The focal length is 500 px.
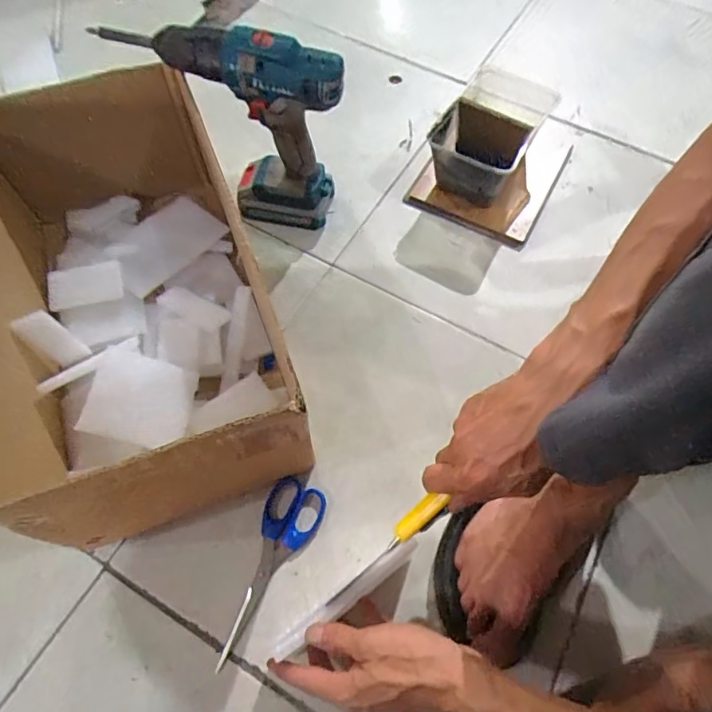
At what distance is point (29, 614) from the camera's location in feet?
1.502

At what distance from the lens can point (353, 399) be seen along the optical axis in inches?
21.24

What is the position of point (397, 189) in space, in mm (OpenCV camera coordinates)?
(56, -222, 667)

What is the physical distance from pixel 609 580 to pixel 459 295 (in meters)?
0.334

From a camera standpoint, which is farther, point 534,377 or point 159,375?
point 159,375

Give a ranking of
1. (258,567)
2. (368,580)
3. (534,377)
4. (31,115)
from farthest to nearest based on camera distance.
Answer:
(31,115) > (258,567) > (368,580) > (534,377)

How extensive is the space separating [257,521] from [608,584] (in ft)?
1.103

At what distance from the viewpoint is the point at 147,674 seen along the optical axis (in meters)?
0.433

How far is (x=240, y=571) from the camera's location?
0.465 metres

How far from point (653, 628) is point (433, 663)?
254 mm

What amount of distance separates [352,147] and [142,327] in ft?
1.307

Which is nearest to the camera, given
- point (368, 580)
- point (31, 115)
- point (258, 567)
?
point (368, 580)

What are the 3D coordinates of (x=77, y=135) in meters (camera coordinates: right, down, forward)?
(-0.302, -0.239, 0.559)

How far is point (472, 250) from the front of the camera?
2.026 feet

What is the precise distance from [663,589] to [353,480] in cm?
30.6

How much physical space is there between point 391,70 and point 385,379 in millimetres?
503

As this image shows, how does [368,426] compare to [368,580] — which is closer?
[368,580]

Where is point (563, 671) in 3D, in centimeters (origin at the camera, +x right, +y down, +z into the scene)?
(18.2, 27.7, 42.9)

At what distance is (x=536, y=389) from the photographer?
32.8 centimetres

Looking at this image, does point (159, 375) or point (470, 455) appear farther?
point (159, 375)

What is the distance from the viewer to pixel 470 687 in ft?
1.019

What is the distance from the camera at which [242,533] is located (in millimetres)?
479

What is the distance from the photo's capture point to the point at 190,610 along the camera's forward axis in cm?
45.6
